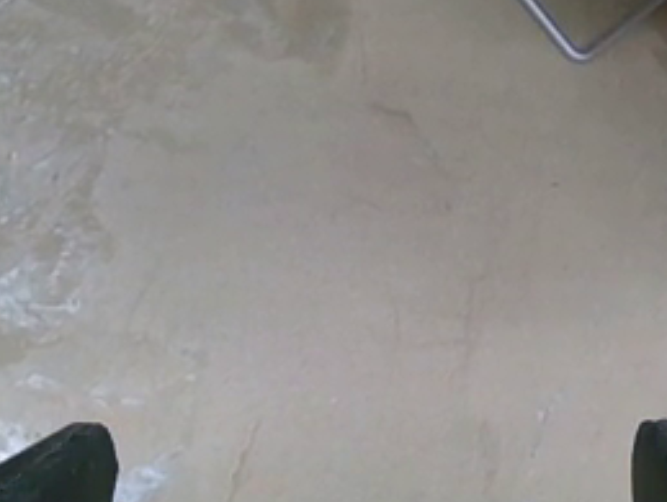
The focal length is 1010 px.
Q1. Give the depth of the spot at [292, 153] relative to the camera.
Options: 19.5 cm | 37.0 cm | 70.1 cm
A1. 37.0 cm

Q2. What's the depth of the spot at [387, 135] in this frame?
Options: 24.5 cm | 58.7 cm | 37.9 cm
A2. 37.9 cm

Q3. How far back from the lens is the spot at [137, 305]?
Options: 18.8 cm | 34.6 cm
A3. 34.6 cm

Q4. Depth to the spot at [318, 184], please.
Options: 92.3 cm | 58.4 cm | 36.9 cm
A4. 36.9 cm

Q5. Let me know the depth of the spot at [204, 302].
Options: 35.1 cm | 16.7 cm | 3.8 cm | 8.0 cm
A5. 35.1 cm

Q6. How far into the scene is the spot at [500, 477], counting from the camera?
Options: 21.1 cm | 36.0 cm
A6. 36.0 cm

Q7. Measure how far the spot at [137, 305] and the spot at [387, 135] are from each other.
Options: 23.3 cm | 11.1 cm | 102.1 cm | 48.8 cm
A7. 11.1 cm

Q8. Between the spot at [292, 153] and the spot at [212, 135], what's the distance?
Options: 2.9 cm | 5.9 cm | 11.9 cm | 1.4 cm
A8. 2.9 cm

